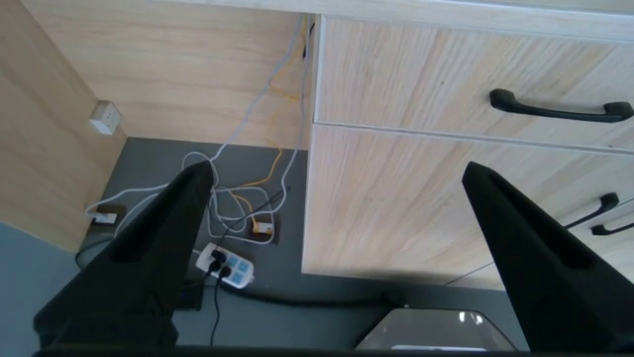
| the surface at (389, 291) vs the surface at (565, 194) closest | surface at (565, 194) |
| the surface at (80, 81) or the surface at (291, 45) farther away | surface at (80, 81) |
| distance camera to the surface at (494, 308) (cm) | 98.4 |
